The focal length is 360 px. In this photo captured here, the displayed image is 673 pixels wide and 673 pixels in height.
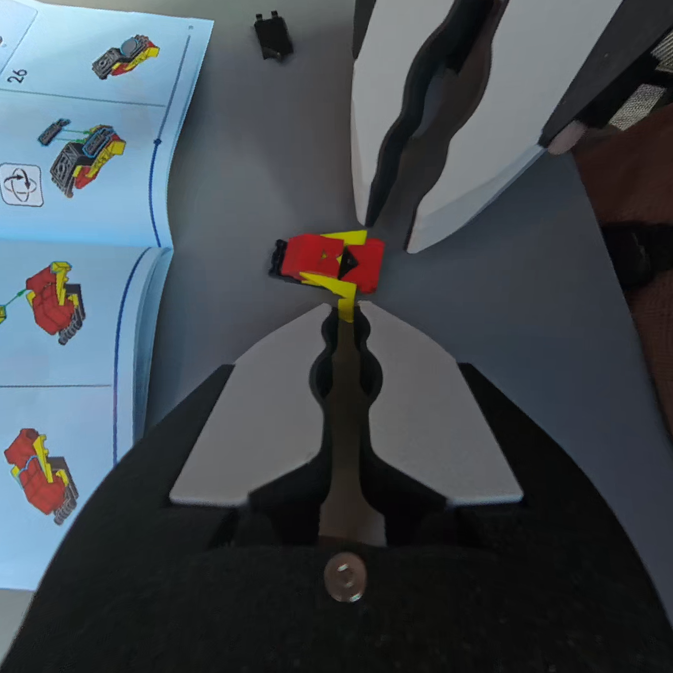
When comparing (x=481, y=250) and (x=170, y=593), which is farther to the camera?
(x=481, y=250)

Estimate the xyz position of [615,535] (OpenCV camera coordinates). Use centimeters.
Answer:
(4.6, 3.2, 5.7)

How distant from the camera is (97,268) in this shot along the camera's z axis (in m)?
0.145

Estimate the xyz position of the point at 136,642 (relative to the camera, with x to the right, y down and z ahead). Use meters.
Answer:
(-0.024, 0.037, 0.045)

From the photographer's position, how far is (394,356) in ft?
0.317

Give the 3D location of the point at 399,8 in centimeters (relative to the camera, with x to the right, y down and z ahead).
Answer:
(2.0, -10.2, 10.9)

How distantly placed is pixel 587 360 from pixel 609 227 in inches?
2.74

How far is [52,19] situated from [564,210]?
0.895 ft

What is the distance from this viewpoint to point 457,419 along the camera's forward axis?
7.8cm

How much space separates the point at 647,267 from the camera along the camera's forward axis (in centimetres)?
15.3

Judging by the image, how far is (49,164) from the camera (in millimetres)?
151

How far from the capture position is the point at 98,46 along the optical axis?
0.178 m

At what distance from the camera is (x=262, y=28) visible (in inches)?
7.07

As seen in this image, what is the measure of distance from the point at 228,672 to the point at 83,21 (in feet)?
0.882

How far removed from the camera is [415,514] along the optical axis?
6.8cm

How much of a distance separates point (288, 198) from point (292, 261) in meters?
0.041

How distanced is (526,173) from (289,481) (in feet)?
0.601

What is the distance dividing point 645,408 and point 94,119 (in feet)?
0.894

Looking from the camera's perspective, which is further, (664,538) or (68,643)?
(664,538)

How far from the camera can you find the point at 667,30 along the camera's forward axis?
0.083 metres
